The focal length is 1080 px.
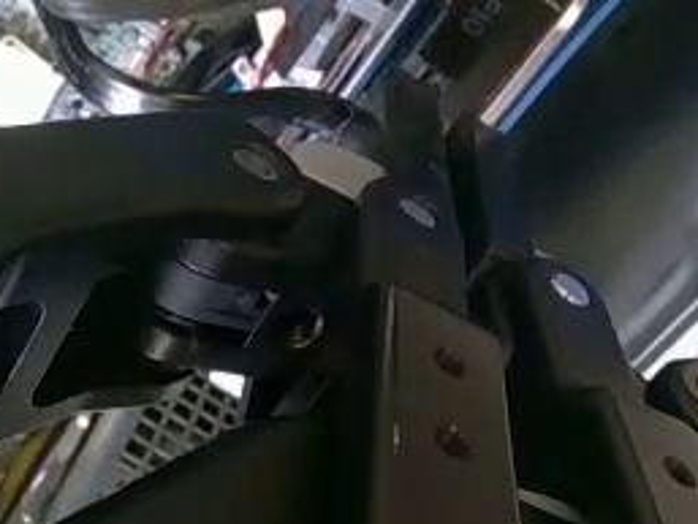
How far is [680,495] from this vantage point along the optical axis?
0.090 m

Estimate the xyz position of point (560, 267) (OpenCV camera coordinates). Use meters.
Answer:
(0.025, 0.001, 0.126)

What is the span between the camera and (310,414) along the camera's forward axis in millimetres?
95

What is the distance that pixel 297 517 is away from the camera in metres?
0.082

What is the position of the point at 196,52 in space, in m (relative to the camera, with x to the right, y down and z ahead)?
(-0.042, -0.058, 0.297)

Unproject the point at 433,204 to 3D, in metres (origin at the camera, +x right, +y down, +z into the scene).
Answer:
(0.010, -0.007, 0.124)

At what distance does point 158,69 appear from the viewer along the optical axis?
1.018 ft

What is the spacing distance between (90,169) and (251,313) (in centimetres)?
2.4

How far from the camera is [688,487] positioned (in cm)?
9.3

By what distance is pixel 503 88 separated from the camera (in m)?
0.177

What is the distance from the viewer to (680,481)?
3.72 inches

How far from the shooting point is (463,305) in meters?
0.110

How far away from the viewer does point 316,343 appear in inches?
4.31

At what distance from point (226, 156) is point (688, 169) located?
0.431 ft
